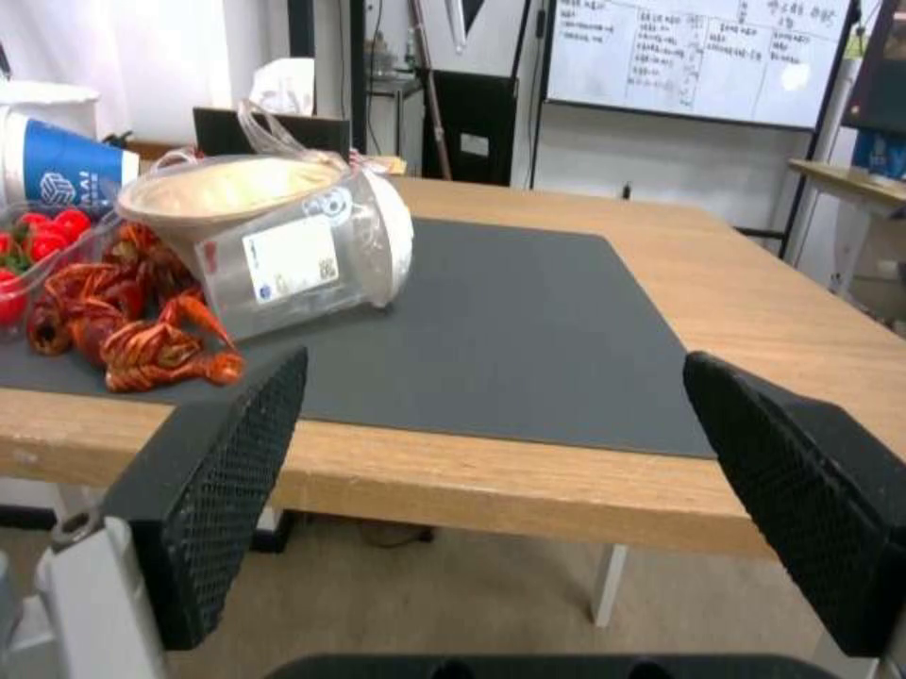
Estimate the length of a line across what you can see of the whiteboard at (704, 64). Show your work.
Physical span ~ 148.9 cm
Opposite edges: (546, 64), (833, 64)
Span in pixels = 833 - 546 = 287 px
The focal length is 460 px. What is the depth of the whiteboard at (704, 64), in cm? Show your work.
Distance from the camera = focal length * physical span / span in pixels = 460 * 148.9 / 287 = 238.7 cm
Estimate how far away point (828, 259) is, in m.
2.659
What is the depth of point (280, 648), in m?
0.968
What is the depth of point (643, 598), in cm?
113.9
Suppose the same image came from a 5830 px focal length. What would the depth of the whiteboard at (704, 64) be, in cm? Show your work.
Distance from the camera = focal length * physical span / span in pixels = 5830 * 148.9 / 287 = 3024.7 cm
